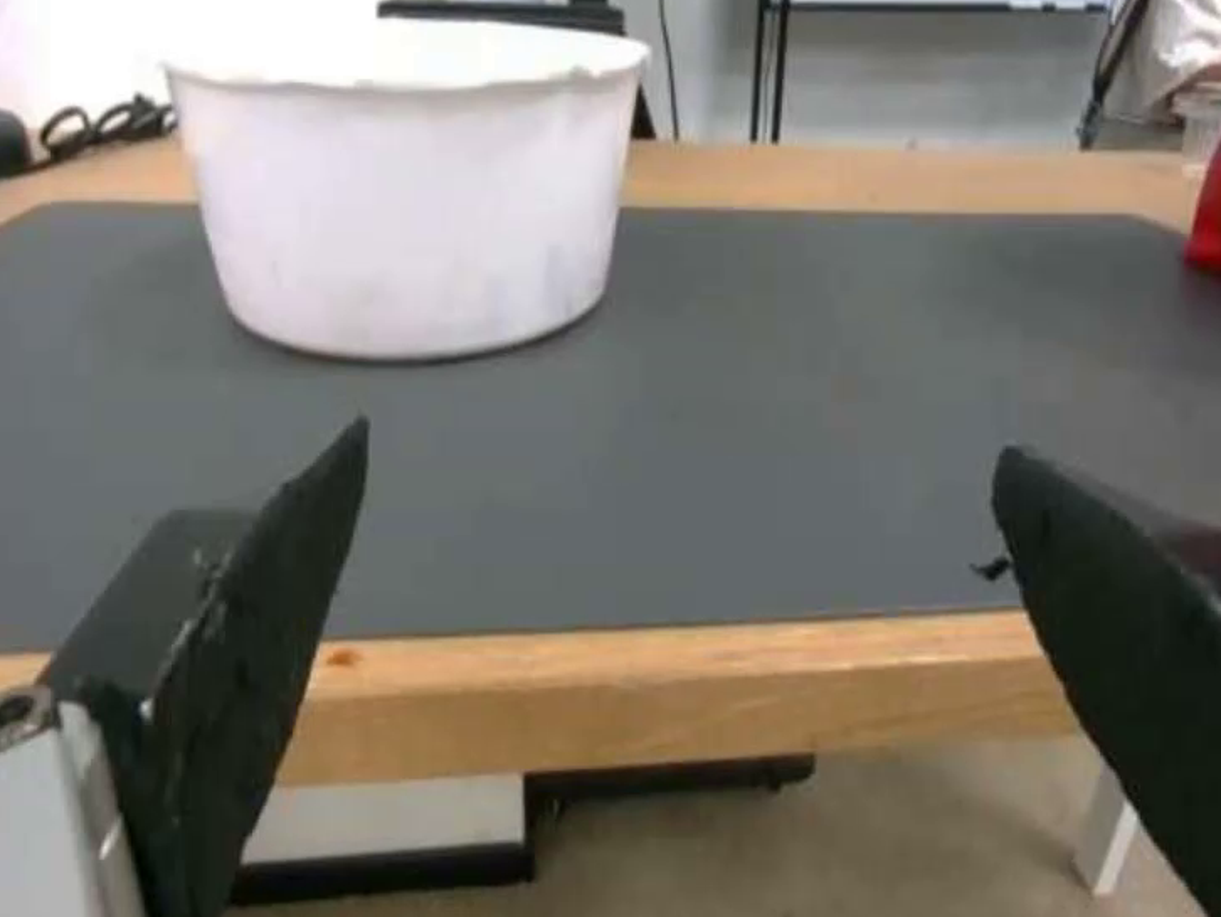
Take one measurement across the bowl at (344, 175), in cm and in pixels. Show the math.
Actual size ≈ 19.0 cm
Edges: (185, 152), (618, 216)
Size in the image = sqrt((618 - 185)^2 + (216 - 152)^2) = 438 px
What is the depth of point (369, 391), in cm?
33.8
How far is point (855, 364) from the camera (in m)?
0.380
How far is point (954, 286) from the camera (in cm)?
46.9
